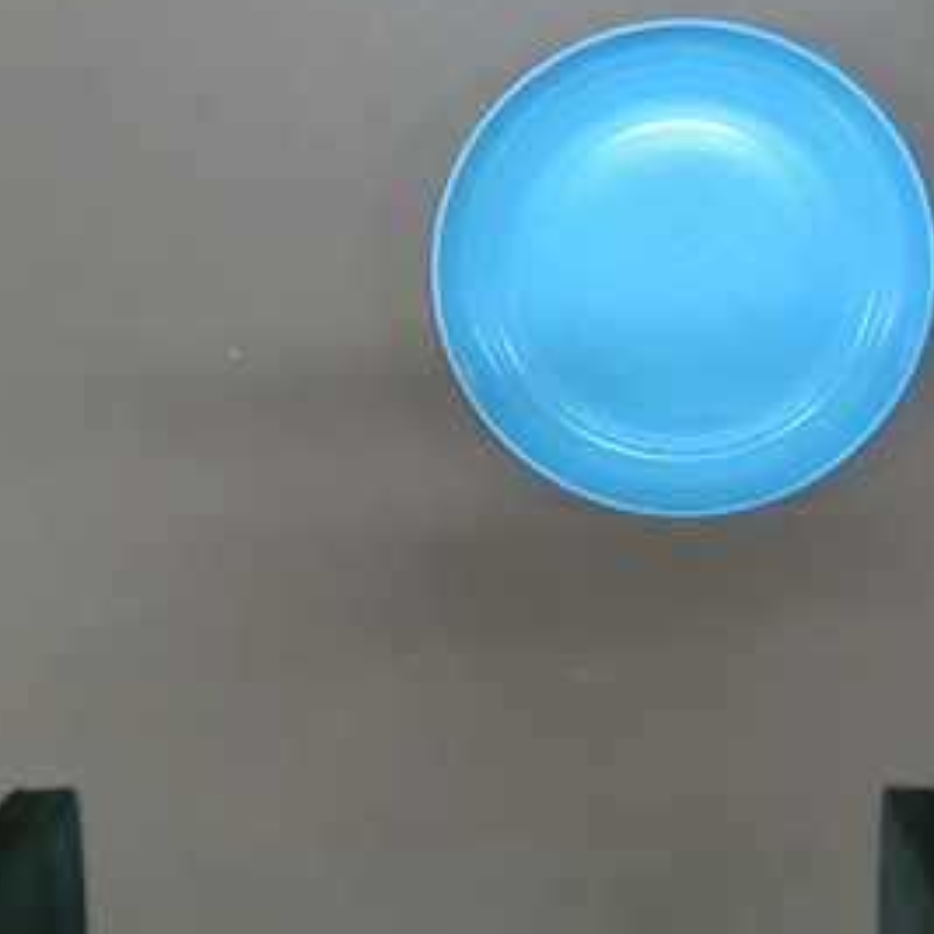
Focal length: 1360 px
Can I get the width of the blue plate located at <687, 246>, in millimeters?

Approximately 197 mm.

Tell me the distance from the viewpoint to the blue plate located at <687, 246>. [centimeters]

Approximately 54.7 cm.

